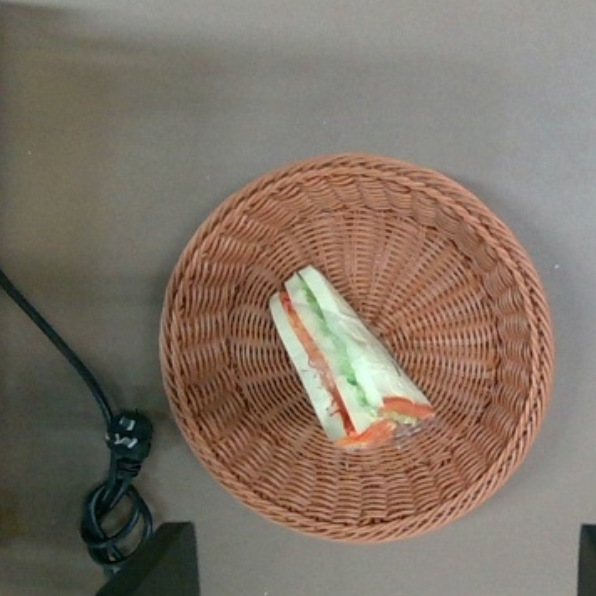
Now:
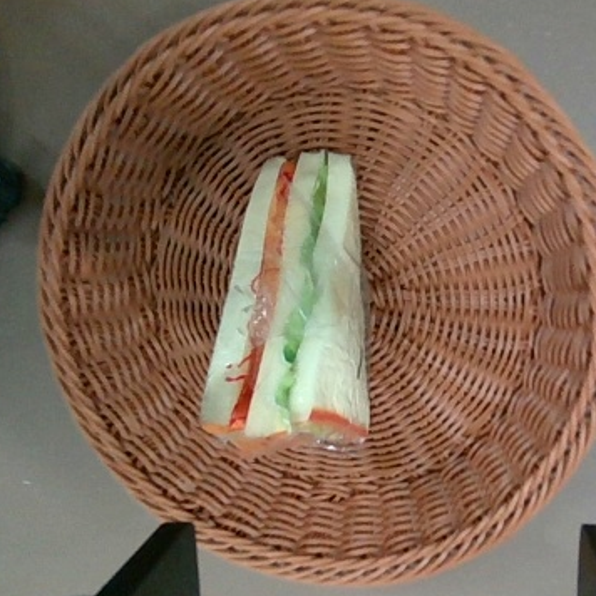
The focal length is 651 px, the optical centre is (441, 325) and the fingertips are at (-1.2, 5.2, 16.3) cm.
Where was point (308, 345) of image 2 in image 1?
[358, 370]
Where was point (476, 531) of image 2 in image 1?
[499, 465]
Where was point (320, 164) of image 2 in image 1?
[299, 280]
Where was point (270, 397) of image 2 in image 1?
[357, 406]
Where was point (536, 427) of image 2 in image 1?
[517, 382]
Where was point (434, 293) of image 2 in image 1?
[423, 319]
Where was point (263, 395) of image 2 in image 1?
[353, 409]
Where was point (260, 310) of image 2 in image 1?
[322, 372]
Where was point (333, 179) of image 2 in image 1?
[312, 283]
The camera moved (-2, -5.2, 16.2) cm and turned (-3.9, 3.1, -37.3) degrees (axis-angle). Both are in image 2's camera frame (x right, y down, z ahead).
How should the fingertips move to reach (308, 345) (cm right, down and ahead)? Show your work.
Match in image 1: (358, 370)
Lens distortion: small
Without the rotation = (358, 370) rotated by (3.9, -3.1, 37.3) degrees = (328, 258)
Shift in y = 258 − 345 = -87 px
Pixels from centre = 258 − 325 = -67 px
Depth = (focal length × move down − pixels from centre × move ahead) / shift = (651 × (-5.2) − (-67) × 16.2) / (-87) = (-3385.2 − (-1085.4)) / (-87) = -2299.8 / (-87) = 26.4 cm
Right of the camera = (x − centre x) × depth / focal length = (308 − 441) × 26.4 / 651 = -5.4 cm
Down from the camera = (y − centre y) × depth / focal length = (345 − 325) × 26.4 / 651 = 0.8 cm
From the fingertips = (right, down, depth) − fingertips = (-5.4, 0.8, 26.4) − (-1.2, 5.2, 16.3) = (-4.2, -4.4, 10.1) cm
Would closing now pinch that exact spot? no
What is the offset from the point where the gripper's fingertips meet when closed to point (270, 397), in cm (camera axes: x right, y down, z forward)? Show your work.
Match in image 1: (357, 406)
Lens distortion: small
Without the rotation = (357, 406) rotated by (3.9, -3.1, 37.3) degrees = (305, 286)
Shift in y = 286 − 397 = -111 px
Pixels from centre = 286 − 325 = -39 px
Depth = (focal length × move down − pixels from centre × move ahead) / shift = (651 × (-5.2) − (-39) × 16.2) / (-111) = (-3385.2 − (-631.8)) / (-111) = -2753.4 / (-111) = 24.8 cm
Right of the camera = (x − centre x) × depth / focal length = (270 − 441) × 24.8 / 651 = -6.5 cm
Down from the camera = (y − centre y) × depth / focal length = (397 − 325) × 24.8 / 651 = 2.7 cm
From the fingertips = (right, down, depth) − fingertips = (-6.5, 2.7, 24.8) − (-1.2, 5.2, 16.3) = (-5.3, -2.5, 8.5) cm
Would closing now pinch that exact spot? no
